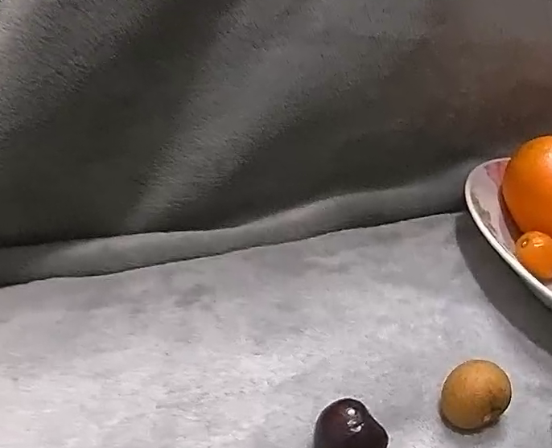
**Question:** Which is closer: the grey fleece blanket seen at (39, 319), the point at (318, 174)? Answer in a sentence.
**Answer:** Of the grey fleece blanket seen at (39, 319) and the point at (318, 174), the shallower in depth is the grey fleece blanket seen at (39, 319).

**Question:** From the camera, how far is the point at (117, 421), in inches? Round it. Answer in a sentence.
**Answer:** Relative to the camera, the point at (117, 421) sits at a depth of 6 inches.

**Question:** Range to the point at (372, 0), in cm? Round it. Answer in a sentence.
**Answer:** The estimated depth of the point at (372, 0) from the camera is 20 centimetres.

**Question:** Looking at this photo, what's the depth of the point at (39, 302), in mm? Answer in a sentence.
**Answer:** The camera sees the point at (39, 302) at a depth of 198 millimetres.

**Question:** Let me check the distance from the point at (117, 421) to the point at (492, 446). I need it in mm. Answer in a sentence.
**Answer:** Taking depth into account, the point at (117, 421) and the point at (492, 446) are 136 millimetres apart.

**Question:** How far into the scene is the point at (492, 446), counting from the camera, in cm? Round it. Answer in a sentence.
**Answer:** Looking through the camera, the point at (492, 446) is about 15 centimetres away.

